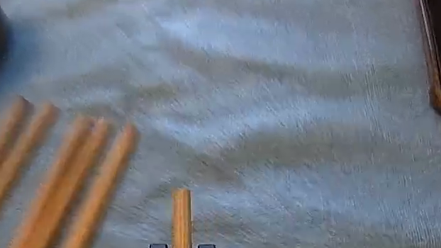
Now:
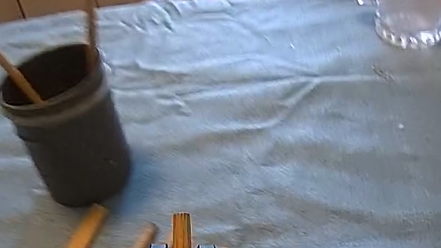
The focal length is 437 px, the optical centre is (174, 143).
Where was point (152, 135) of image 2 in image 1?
[35, 3]
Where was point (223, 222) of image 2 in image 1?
[107, 88]
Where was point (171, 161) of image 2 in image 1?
[55, 28]
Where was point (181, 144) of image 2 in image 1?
[67, 8]
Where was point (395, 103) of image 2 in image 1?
out of view
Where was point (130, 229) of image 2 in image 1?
out of view
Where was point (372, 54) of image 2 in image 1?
out of view
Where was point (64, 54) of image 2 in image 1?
out of view
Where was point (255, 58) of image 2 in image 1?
out of view
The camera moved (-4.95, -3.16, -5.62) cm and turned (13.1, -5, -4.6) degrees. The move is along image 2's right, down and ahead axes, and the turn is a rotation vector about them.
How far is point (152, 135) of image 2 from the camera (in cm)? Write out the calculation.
In image 1: (35, 3)
Lens distortion: too large to triangulate
Depth by eye ≈ 38.1 cm
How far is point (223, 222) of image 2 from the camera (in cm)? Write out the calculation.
In image 1: (107, 88)
Lens distortion: small
Corrected for the turn = (107, 88) rotated by (-13.1, 5, 4.6) degrees = (146, 185)
Disparity in x = 146 - 223 = -77 px
Pixels from centre = 146 - 174 = -28 px
Depth = (focal length * move right - pixels from centre * move ahead) / disparity = (437 * (-4.95) - (-28) * (-5.62)) / (-77) = (-2163.15 - 157.36) / (-77) = -2320.51 / (-77) = 30.1 cm
